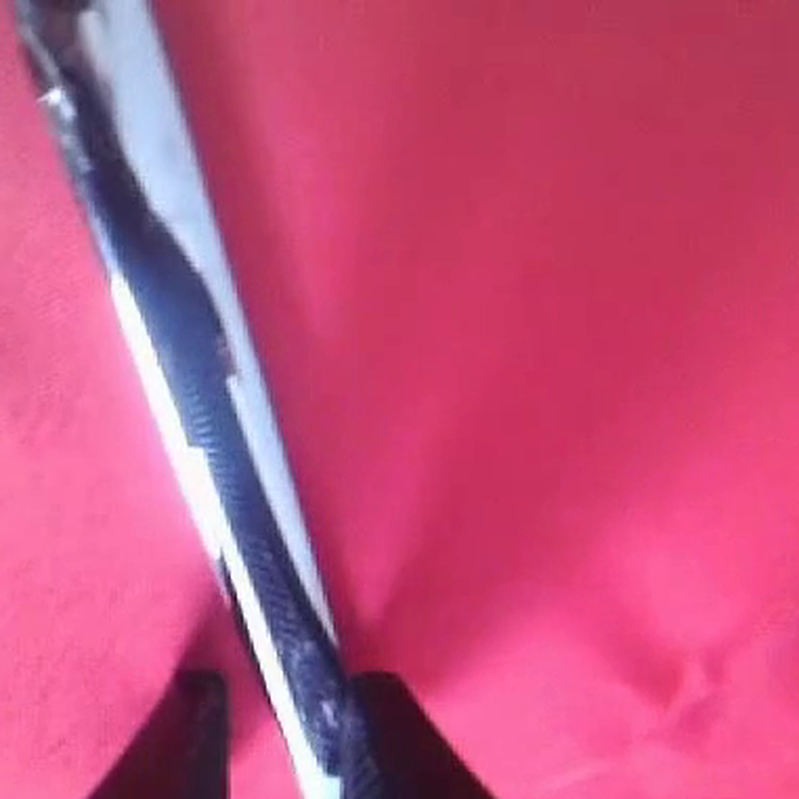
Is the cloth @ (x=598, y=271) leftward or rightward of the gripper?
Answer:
right
